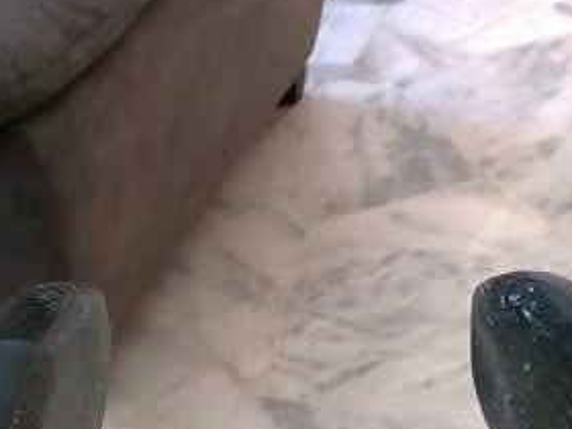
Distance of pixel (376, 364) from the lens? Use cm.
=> I'd say 110.0 centimeters.
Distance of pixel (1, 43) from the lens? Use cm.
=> I'd say 77.0 centimeters.
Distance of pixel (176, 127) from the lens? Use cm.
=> I'd say 102.3 centimeters.
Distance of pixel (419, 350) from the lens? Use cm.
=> I'd say 111.3 centimeters.
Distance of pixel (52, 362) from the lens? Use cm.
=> I'd say 7.3 centimeters.
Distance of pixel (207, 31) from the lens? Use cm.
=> I'd say 104.6 centimeters.
